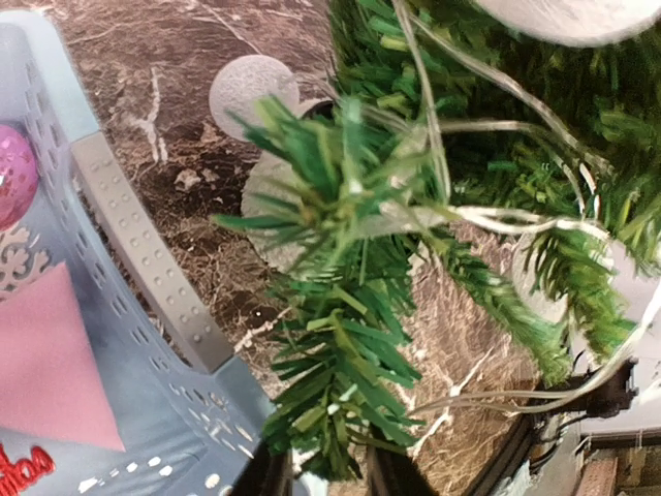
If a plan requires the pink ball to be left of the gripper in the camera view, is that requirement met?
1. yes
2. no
1
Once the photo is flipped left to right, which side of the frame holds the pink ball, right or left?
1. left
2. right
2
